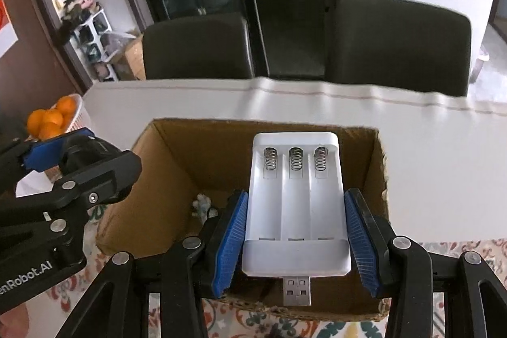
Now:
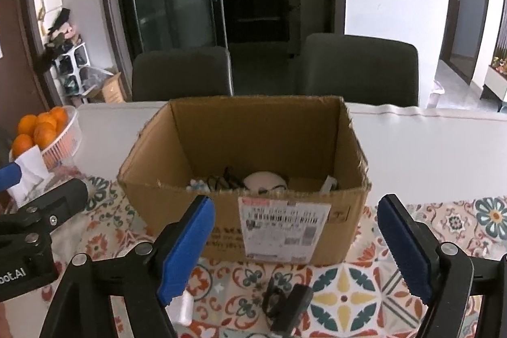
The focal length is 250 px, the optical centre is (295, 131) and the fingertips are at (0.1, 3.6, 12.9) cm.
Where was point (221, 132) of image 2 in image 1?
[222, 153]
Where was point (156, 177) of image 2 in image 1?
[141, 224]
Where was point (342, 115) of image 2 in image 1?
[376, 152]
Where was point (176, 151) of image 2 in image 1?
[172, 171]
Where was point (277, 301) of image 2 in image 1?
out of view
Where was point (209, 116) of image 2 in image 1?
[204, 137]
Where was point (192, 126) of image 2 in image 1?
[187, 145]
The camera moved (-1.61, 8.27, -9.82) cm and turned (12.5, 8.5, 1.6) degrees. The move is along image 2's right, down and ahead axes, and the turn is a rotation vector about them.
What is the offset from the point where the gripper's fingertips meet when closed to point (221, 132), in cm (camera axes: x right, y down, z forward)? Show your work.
In image 1: (222, 153)
Lens distortion: small
Corrected for the turn = (222, 153) rotated by (-12.5, -8.5, -1.6) degrees = (176, 216)
Parallax in y = 216 - 132 = 84 px
Pixels from centre = 216 - 131 = 85 px
Depth = (focal length * move down - pixels from centre * move ahead) / parallax = (250 * 8.27 - 85 * (-9.82)) / 84 = (2067.5 - (-834.7)) / 84 = 2902.2 / 84 = 34.5 cm
Right of the camera ≈ -10.6 cm
Down from the camera ≈ 0.1 cm
From the fingertips = (right, down, depth) - fingertips = (-10.6, 0.1, 34.5) - (0.1, 3.6, 12.9) = (-10.7, -3.5, 21.6) cm
Would the fingertips close on that exact spot? no
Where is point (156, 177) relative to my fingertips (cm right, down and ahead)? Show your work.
In image 1: (141, 224)
Lens distortion: too large to triangulate
Depth ≈ 27.3 cm
Right of the camera ≈ -17.4 cm
Down from the camera ≈ 5.7 cm
From the fingertips = (right, down, depth) - fingertips = (-17.4, 5.7, 27.3) - (0.1, 3.6, 12.9) = (-17.5, 2.1, 14.4) cm
Would the fingertips close on that exact spot? no
